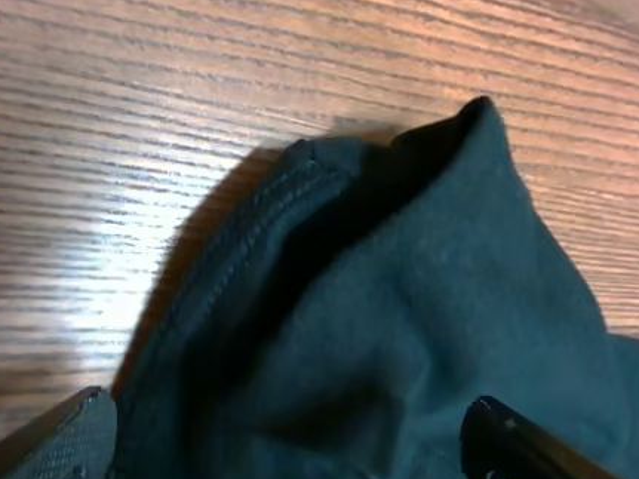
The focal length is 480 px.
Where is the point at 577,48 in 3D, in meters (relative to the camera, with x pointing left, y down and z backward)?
(-0.115, -0.086, -0.221)

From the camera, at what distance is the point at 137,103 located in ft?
0.409

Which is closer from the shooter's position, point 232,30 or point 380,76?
point 232,30

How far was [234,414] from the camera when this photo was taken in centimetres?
12.9

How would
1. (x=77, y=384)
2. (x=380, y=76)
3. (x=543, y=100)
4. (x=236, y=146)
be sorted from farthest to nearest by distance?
(x=543, y=100)
(x=380, y=76)
(x=236, y=146)
(x=77, y=384)

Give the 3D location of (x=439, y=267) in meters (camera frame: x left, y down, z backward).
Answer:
(-0.035, 0.008, -0.144)

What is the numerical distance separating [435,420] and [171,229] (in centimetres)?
10.2

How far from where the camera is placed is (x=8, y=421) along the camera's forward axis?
0.108m

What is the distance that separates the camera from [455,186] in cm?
14.1

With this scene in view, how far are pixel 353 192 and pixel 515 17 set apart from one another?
11.8 centimetres

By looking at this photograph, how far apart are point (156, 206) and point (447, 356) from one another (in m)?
0.097

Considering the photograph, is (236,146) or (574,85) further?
(574,85)

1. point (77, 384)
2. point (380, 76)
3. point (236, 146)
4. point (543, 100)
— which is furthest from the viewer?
point (543, 100)

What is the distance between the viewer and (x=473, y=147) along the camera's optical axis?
0.141 meters

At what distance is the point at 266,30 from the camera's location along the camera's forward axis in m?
0.144

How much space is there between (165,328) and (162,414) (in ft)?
0.074

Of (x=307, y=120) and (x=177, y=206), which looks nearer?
(x=177, y=206)

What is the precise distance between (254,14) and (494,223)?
96 millimetres

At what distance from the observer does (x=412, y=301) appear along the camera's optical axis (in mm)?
145

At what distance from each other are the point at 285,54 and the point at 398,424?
118 millimetres

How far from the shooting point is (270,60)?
14.5 centimetres

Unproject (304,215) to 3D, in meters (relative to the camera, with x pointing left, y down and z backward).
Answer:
(0.004, -0.007, -0.137)

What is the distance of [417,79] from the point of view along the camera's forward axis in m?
0.174
